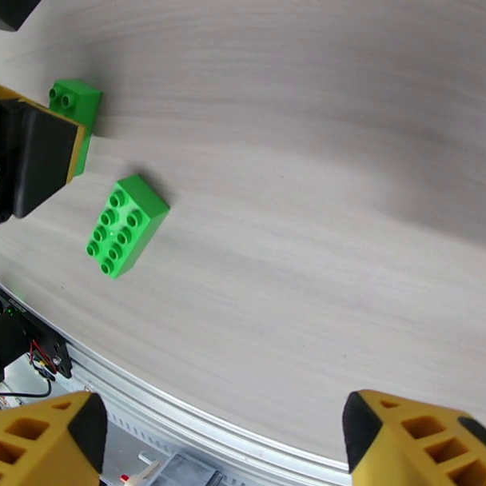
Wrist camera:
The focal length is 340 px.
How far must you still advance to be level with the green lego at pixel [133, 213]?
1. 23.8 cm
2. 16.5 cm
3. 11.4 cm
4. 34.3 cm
3
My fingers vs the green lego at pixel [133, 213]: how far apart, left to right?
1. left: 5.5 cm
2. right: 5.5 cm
1
